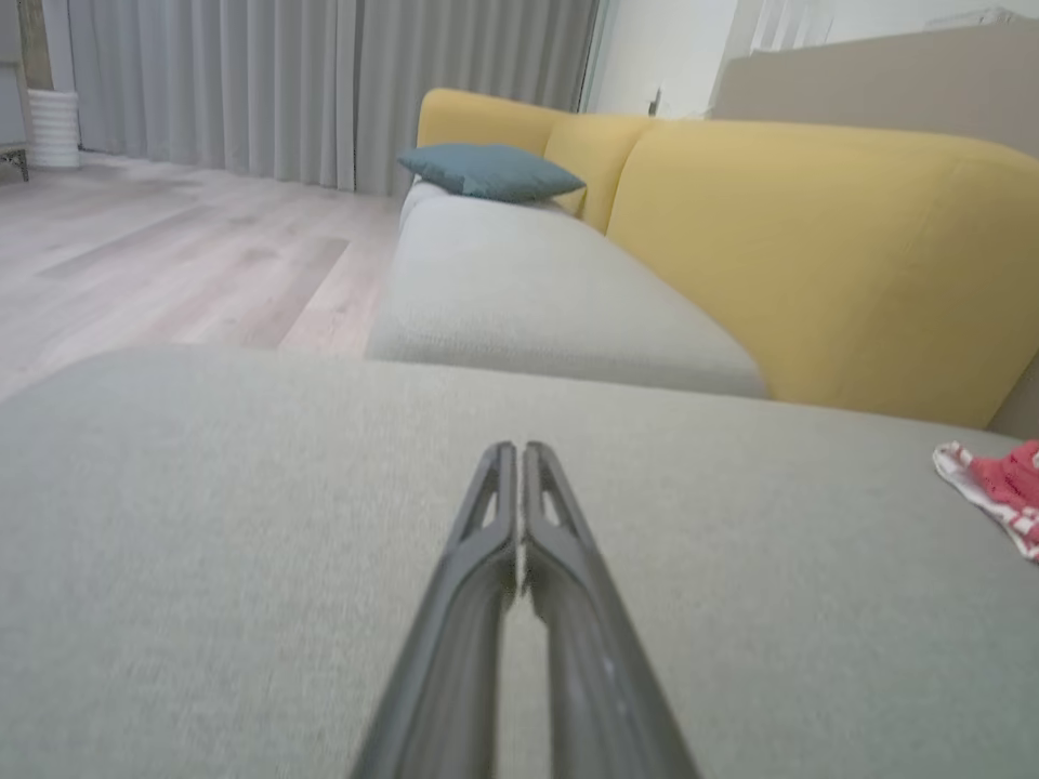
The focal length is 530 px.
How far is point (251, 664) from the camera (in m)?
0.207
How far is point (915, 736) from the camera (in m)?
0.227
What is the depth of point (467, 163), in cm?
167.6
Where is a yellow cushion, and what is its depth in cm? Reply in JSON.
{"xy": [876, 247], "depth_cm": 65.2}
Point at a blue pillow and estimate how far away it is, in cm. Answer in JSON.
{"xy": [504, 174], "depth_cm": 164.2}
